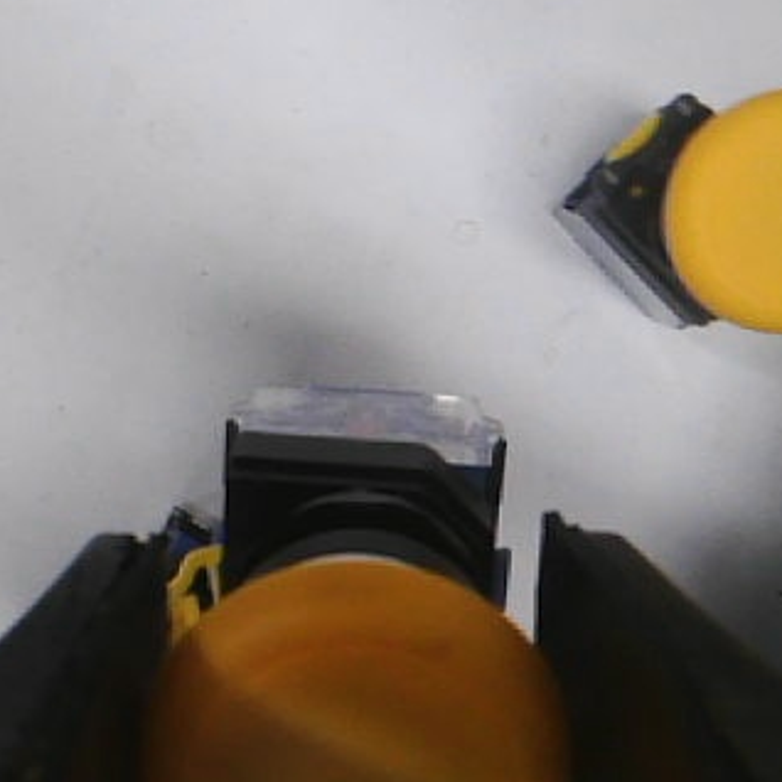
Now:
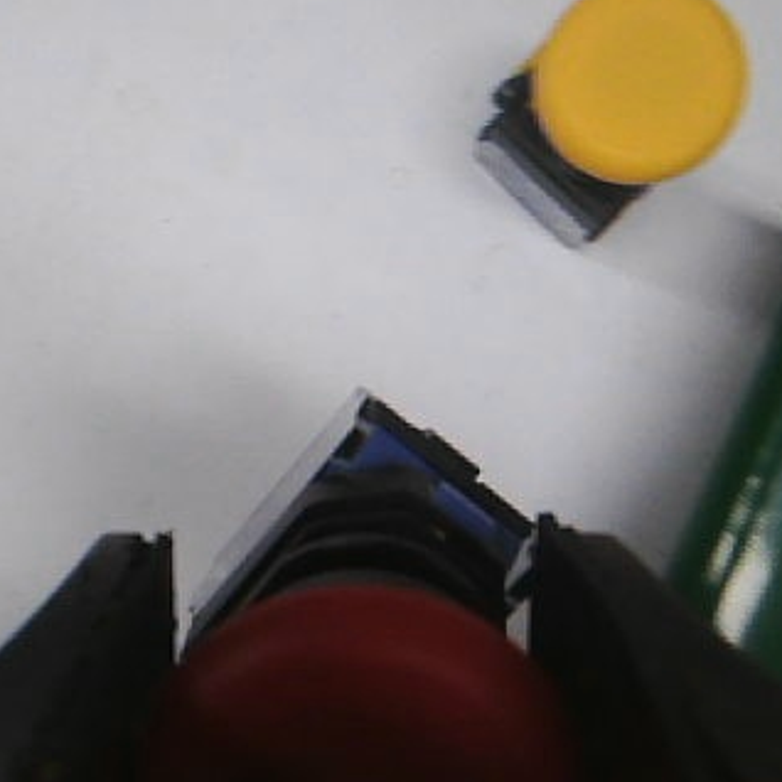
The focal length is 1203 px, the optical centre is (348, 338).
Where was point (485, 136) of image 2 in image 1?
[571, 205]
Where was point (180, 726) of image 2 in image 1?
on the gripper
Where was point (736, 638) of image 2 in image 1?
out of view
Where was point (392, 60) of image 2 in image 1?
[463, 97]
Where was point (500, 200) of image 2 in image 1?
[577, 261]
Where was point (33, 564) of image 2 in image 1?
hidden
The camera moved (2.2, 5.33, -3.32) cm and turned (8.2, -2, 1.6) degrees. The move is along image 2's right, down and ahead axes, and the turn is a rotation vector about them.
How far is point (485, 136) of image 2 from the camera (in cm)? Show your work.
Match in image 1: (571, 205)
Lens distortion: small
Corrected for the turn = (571, 205) rotated by (-8.2, 2, -1.6) degrees = (612, 371)
Parallax in y = 371 - 136 = 235 px
Pixels from centre = 371 - 338 = 33 px
Depth = (focal length × move down - pixels from centre × move ahead) / parallax = (1203 × 5.33 - 33 × (-3.32)) / 235 = (6411.99 - (-109.56)) / 235 = 6521.55 / 235 = 27.8 cm
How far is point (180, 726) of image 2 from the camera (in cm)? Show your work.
Match in image 1: it moves with the camera, so can't triangulate
Depth by eye ≈ 10.0 cm
